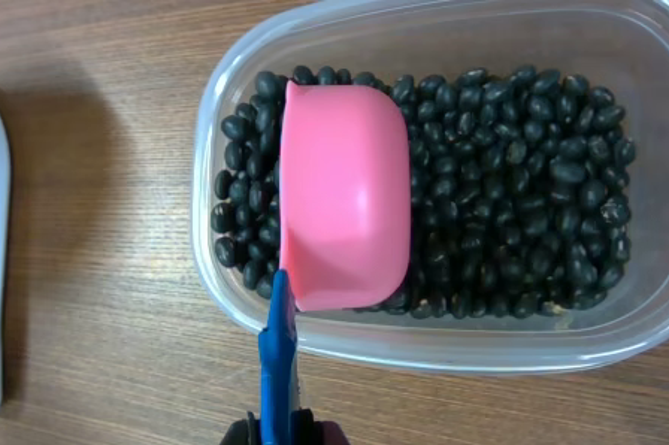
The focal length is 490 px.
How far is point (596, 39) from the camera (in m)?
0.151
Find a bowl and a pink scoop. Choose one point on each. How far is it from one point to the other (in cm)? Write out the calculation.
Bowl: at (650, 47), depth ≈ 13.9 cm
Pink scoop: at (345, 162), depth ≈ 12.9 cm
Offset across the image ≈ 9.7 cm
Depth offset = 13.9 − 12.9 = 1.0 cm
Straight-line distance = √(offset across the image² + depth offset²) = √(9.7² + 1.0²) = 9.8 cm
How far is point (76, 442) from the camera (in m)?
0.280
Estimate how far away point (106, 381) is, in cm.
27.4
